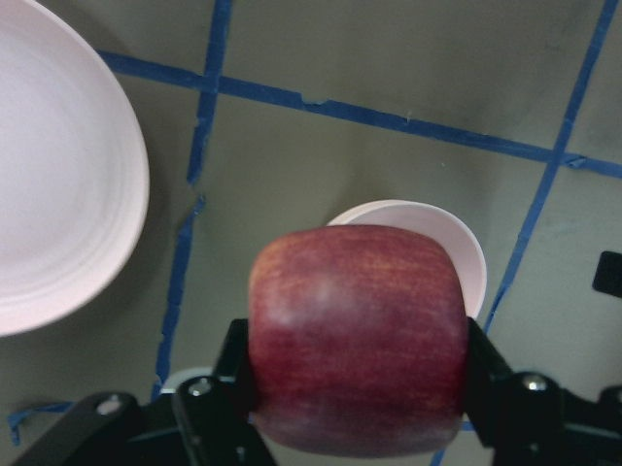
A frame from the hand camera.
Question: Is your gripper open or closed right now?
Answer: It is closed around a red fruit that looks like an apple.

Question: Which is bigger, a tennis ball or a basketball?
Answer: A basketball

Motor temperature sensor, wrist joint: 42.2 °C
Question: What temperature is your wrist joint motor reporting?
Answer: The wrist joint motor is reporting 42.2 °C.

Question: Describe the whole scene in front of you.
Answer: A shiny red fruit that looks like an apple sits between two black gripper fingers, close to the camera. Behind it is a grey surface marked with a grid of blue tape. A pale pink dish is at the left, and a smaller pale pink container is partly hidden behind the fruit.

Question: How do pixel (272, 20) and pixel (269, 277) compare, which is closer to the camera?
Answer: pixel (269, 277)

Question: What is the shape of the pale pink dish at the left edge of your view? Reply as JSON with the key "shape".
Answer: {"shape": "round"}

